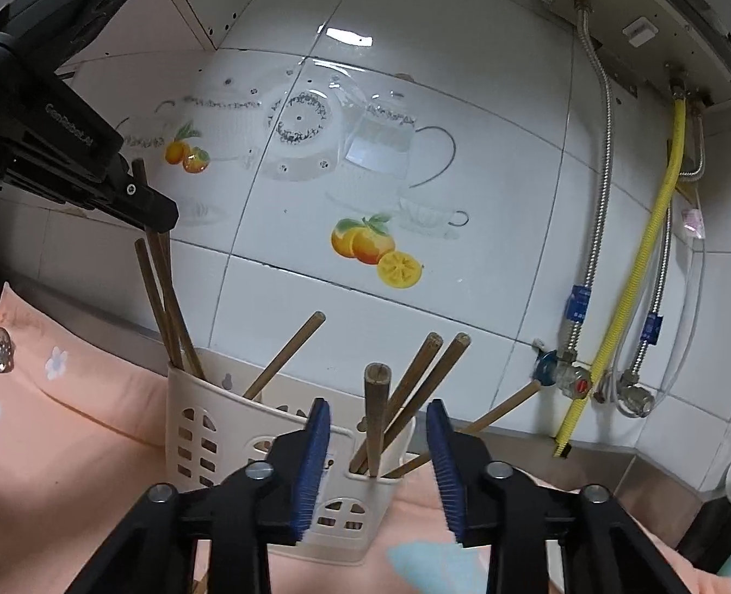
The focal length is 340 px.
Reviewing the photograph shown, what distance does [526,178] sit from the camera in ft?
1.127

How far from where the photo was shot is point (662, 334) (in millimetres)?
372

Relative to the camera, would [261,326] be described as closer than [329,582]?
No

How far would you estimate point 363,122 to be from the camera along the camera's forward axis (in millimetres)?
330

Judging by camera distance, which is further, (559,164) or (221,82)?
(559,164)

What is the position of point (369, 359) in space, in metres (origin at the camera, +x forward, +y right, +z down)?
(0.351, 0.004, 0.066)

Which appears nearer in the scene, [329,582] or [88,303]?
[329,582]

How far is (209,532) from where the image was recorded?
58 mm

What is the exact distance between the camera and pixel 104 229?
321mm

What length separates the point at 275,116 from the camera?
32.4 centimetres

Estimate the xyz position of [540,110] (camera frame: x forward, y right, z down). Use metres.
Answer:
(0.337, 0.219, -0.245)

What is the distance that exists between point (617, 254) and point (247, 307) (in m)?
0.467

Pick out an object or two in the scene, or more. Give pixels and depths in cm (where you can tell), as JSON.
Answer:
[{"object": "peach cloth", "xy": [78, 471]}, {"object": "white slotted utensil holder", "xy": [214, 433], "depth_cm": 20.9}]

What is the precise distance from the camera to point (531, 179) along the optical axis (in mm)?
344

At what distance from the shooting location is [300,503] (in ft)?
0.225

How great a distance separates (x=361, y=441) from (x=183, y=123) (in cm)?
38.8

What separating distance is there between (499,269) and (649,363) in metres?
0.318

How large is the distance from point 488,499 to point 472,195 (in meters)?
0.331
